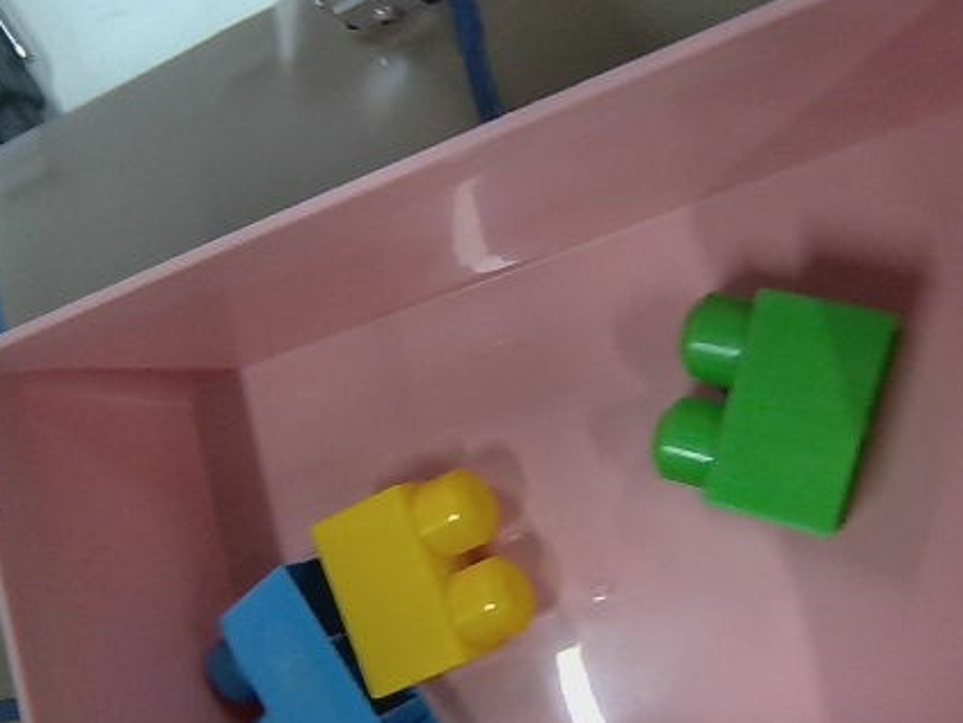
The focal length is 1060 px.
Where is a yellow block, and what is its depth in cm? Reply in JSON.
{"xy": [426, 609], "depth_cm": 34.6}
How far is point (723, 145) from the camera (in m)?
0.296
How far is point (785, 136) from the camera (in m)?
0.298
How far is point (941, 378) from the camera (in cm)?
31.2
